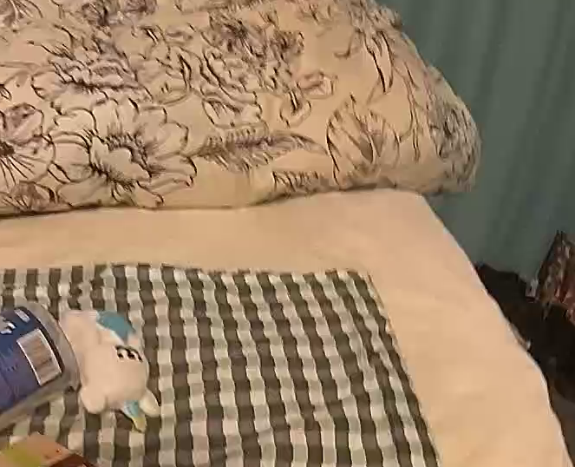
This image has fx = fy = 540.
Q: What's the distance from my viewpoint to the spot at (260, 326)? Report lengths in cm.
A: about 37.7 centimeters
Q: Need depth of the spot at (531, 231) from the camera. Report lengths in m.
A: about 1.605 meters
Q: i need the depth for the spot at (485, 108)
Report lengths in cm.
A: about 135.2 centimeters
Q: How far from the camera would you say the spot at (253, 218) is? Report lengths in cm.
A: about 52.8 centimeters
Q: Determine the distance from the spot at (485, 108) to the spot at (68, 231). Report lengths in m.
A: about 1.202 meters
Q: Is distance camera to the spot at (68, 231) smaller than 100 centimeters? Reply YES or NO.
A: YES
